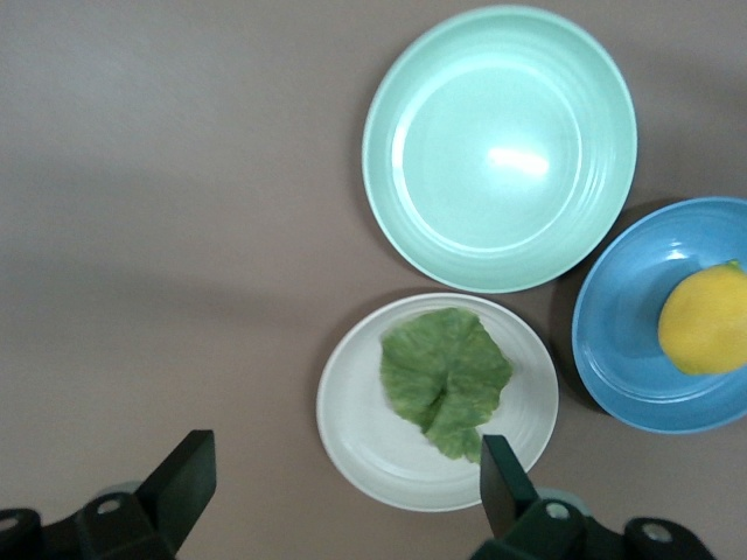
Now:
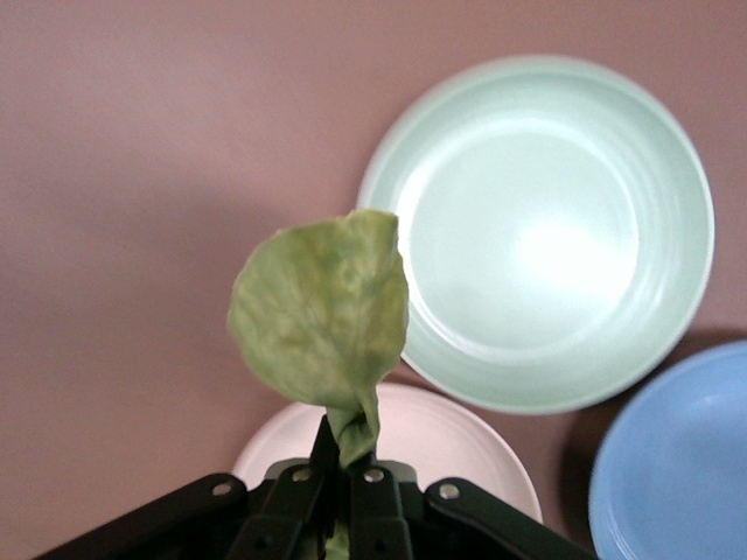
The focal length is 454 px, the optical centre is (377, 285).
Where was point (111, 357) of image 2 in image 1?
[180, 317]
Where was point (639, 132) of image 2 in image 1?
[571, 55]
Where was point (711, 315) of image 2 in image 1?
[643, 190]
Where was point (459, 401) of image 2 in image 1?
[464, 294]
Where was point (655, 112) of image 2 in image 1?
[581, 37]
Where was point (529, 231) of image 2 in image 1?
[497, 150]
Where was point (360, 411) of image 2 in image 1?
moved
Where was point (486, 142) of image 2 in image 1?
[453, 84]
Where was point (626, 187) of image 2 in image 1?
[567, 101]
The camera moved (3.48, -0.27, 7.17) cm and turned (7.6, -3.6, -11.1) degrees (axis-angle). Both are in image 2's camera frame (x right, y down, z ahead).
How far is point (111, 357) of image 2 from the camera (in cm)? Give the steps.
Same point in image 1: (180, 317)
Lens distortion: small
Without the rotation = (180, 317) rotated by (-7.6, 3.6, 11.1) degrees = (203, 341)
Shift in x = 203 - 111 = 92 px
Pixels from centre = 203 - 377 = -174 px
Depth = (focal length * move right - pixels from centre * move ahead) / shift = (454 * 3.48 - (-174) * 7.17) / 92 = (1579.92 - (-1247.58)) / 92 = 2827.5 / 92 = 30.7 cm
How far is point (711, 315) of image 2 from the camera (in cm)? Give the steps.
Same point in image 1: (643, 190)
Lens distortion: small
Without the rotation = (643, 190) rotated by (-7.6, 3.6, 11.1) degrees = (687, 305)
Shift in x = 687 - 711 = -24 px
Pixels from centre = 687 - 377 = 310 px
Depth = (focal length * move right - pixels from centre * move ahead) / shift = (454 * 3.48 - 310 * 7.17) / (-24) = (1579.92 - 2222.7) / (-24) = -642.78 / (-24) = 26.8 cm
